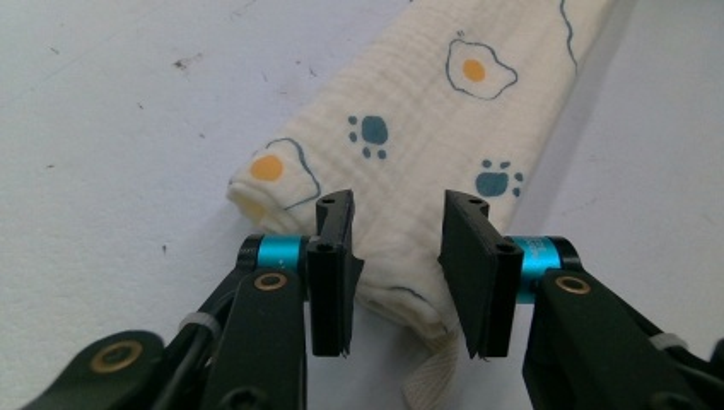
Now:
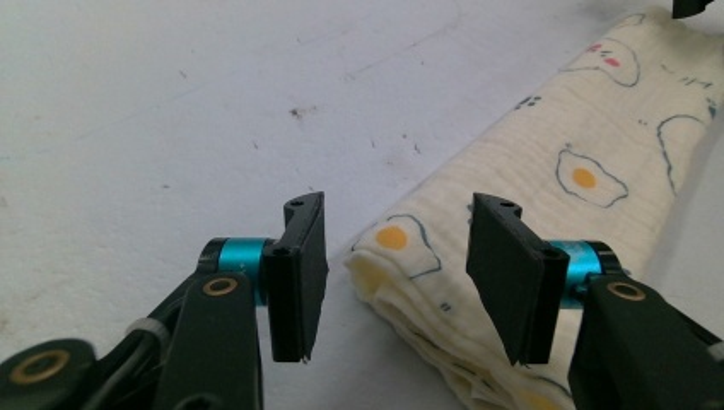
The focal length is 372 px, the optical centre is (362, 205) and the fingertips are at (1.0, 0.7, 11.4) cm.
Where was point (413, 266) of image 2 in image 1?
[289, 197]
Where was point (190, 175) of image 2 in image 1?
[75, 150]
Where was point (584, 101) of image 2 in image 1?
out of view
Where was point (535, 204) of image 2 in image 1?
[423, 104]
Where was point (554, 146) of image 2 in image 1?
[444, 36]
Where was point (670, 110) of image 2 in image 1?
out of view
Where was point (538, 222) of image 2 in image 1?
[424, 127]
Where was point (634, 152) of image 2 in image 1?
[532, 31]
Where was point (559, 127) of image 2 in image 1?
[450, 14]
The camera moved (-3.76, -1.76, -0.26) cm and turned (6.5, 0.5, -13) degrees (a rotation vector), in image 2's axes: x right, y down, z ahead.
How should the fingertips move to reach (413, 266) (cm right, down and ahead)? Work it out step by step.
In image 1: (289, 197)
Lens distortion: small
Without the rotation = (289, 197) rotated by (-6.5, -0.5, 13) degrees = (284, 222)
Parallax in x = 284 - 413 = -129 px
Pixels from centre = 284 - 362 = -78 px
Depth = (focal length × move right - pixels from centre × move ahead) / parallax = (372 × (-3.76) - (-78) × (-0.26)) / (-129) = (-1398.72 - 20.28) / (-129) = -1419 / (-129) = 11.0 cm
Right of the camera = (x - centre x) × depth / focal length = (413 - 362) × 11.0 / 372 = 1.5 cm
Down from the camera = (y - centre y) × depth / focal length = (266 - 205) × 11.0 / 372 = 1.8 cm
Offset = (right, down, depth) - fingertips = (1.5, 1.8, 11.0) - (1.0, 0.7, 11.4) = (0.5, 1.1, -0.4) cm
Between the fingers? yes
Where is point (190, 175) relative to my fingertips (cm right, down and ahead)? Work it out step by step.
In image 1: (75, 150)
Lens distortion: small
Without the rotation = (75, 150) rotated by (-6.5, -0.5, 13) degrees = (90, 130)
Parallax in x = 90 - 190 = -100 px
Pixels from centre = 90 - 362 = -272 px
Depth = (focal length × move right - pixels from centre × move ahead) / parallax = (372 × (-3.76) - (-272) × (-0.26)) / (-100) = (-1398.72 - 70.72) / (-100) = -1469.44 / (-100) = 14.7 cm
Right of the camera = (x - centre x) × depth / focal length = (190 - 362) × 14.7 / 372 = -6.8 cm
Down from the camera = (y - centre y) × depth / focal length = (175 - 205) × 14.7 / 372 = -1.2 cm
Offset = (right, down, depth) - fingertips = (-6.8, -1.2, 14.7) - (1.0, 0.7, 11.4) = (-7.8, -1.9, 3.3) cm
Between the fingers? no
